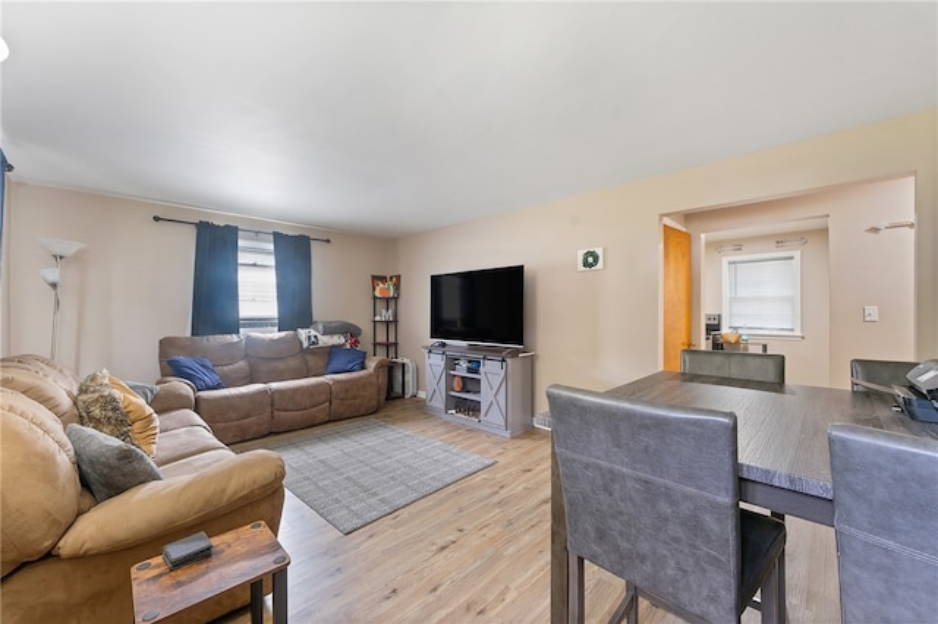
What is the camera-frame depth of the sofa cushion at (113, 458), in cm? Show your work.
Edge pixels: (71, 423), (101, 502)
True size across the view ≈ 31.5 cm
Apparent size = √((101 - 71)² + (502 - 423)²) = 85 px
Focal length ≈ 370 px
Distance from the camera = focal length × true size / apparent size = 370 × 31.5 / 85 = 137.1 cm
